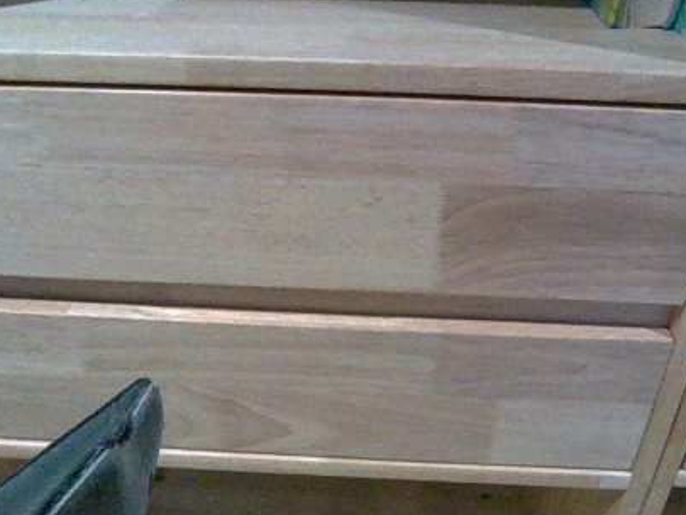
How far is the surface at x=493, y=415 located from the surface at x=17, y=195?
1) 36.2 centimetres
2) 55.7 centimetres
1)

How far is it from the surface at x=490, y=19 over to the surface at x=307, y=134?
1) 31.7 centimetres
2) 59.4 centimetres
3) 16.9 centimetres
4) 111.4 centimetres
3)

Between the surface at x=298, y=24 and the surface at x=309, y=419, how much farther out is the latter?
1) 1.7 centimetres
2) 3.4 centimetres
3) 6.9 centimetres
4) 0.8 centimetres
3)

